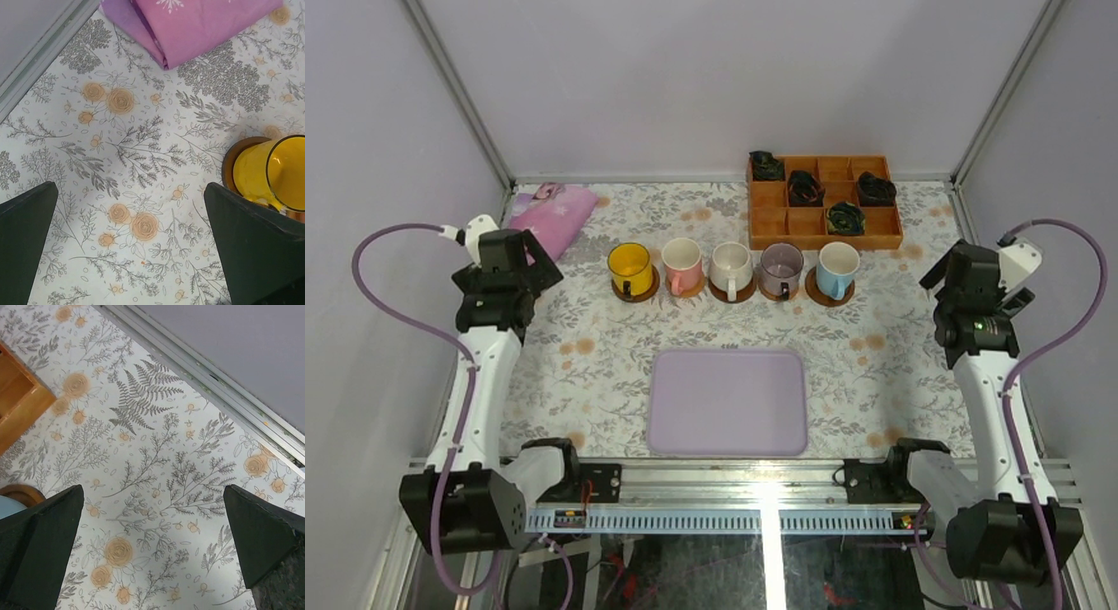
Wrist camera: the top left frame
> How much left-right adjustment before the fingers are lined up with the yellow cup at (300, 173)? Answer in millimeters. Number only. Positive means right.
223
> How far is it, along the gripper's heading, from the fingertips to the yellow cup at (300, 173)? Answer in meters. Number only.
0.110
